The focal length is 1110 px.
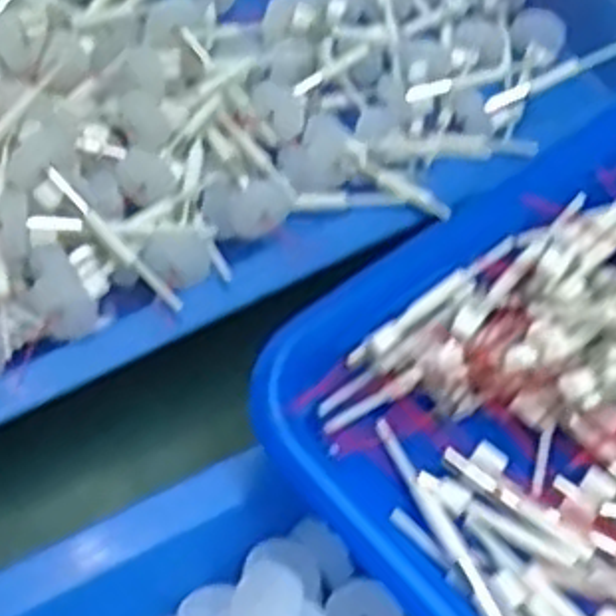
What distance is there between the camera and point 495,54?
17.42 inches

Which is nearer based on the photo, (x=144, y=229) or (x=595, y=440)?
(x=595, y=440)

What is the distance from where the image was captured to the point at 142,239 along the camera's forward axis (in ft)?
1.141

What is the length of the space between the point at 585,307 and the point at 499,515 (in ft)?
0.205

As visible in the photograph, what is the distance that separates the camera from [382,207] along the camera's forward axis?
0.369 m

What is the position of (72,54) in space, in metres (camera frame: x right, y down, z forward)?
(-0.082, -0.088, 0.380)

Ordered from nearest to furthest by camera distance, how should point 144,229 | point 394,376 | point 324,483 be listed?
point 324,483 < point 394,376 < point 144,229

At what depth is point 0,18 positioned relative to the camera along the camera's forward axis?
38.2 centimetres

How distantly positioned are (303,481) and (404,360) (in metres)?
0.051

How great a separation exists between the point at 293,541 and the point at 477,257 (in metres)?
0.096

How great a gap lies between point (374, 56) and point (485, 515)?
0.202m

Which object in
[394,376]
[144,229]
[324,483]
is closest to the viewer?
[324,483]

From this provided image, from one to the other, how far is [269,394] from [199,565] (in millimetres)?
60

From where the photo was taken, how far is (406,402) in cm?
30.8

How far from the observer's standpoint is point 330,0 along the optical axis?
44.1 cm

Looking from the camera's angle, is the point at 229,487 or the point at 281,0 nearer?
the point at 229,487

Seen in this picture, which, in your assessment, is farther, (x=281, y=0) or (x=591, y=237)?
(x=281, y=0)

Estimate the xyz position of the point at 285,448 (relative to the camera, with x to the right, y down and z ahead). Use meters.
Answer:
(-0.006, 0.035, 0.280)

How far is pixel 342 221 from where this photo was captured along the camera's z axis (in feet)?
1.207

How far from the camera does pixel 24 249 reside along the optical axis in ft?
1.103

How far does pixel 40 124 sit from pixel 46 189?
0.87 inches

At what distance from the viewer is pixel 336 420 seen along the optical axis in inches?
12.01

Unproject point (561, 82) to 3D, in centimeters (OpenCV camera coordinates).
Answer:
(9.6, -8.6, 43.0)
